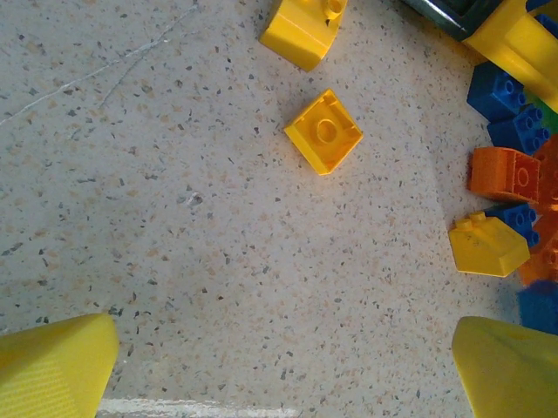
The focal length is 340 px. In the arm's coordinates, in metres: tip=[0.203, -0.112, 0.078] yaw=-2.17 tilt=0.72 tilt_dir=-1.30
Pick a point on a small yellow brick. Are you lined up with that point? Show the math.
Small yellow brick: pixel (323, 131)
Where the gripper would land if lowered vertically: (209, 292)
Gap right in the image ≈ 0.053 m
Gap up in the image ≈ 0.078 m
Image right, in the arm's axes = (cos(yaw), sin(yaw)) = (cos(-2.17), sin(-2.17)) = (-0.564, -0.826)
Image up, in the arm's axes = (-sin(yaw), cos(yaw)) = (0.826, -0.564)
Move = gap right × image right + gap up × image up = 0.053 × (-0.564, -0.826) + 0.078 × (0.826, -0.564) = (0.035, -0.088) m
New position = tip + move = (0.203, -0.112) + (0.035, -0.088) = (0.238, -0.200) m
Distance to move = √(0.035² + (-0.088)²) = 0.095 m
Lined up (within 0.02 m)? 0.095 ≥ 0.02, so no
